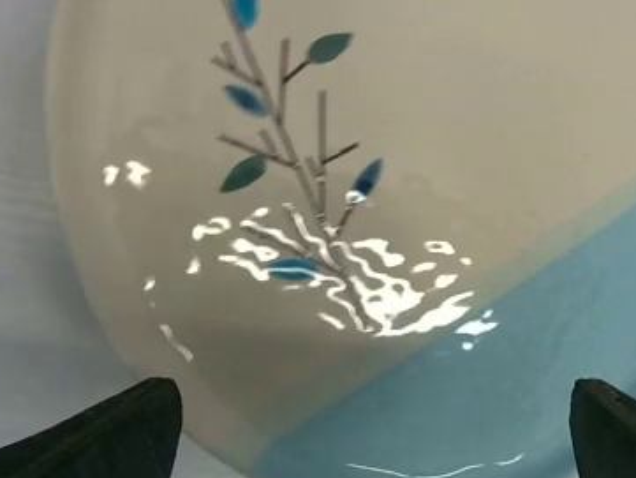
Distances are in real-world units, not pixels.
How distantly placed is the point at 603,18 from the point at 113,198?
0.169 metres

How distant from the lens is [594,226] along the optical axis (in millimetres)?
226

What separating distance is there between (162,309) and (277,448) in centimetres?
5.1

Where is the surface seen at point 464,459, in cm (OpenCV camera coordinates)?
(4.7, 7.1, 21.2)

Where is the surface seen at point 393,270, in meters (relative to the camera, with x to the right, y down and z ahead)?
(0.023, 0.010, 0.204)

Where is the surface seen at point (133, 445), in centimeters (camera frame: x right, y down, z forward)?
(-3.4, 3.8, 12.7)

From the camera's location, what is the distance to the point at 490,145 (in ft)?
0.715

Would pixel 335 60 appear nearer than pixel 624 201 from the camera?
Yes

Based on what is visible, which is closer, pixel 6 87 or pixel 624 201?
pixel 6 87

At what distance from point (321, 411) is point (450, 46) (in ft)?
0.388

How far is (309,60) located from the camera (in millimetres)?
199

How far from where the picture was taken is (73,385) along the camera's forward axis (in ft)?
0.644

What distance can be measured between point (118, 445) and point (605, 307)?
168 millimetres

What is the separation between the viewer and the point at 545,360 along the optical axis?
8.52 inches

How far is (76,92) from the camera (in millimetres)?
184

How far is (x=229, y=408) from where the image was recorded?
192mm

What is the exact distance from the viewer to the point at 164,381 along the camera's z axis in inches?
5.79

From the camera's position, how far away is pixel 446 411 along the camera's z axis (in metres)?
0.211

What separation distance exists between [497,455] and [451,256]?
0.222 ft

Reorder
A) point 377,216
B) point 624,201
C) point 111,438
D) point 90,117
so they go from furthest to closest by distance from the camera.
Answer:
point 624,201, point 377,216, point 90,117, point 111,438

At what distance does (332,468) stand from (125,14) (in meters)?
0.134

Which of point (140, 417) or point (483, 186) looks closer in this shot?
point (140, 417)

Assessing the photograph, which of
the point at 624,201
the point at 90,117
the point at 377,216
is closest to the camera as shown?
the point at 90,117
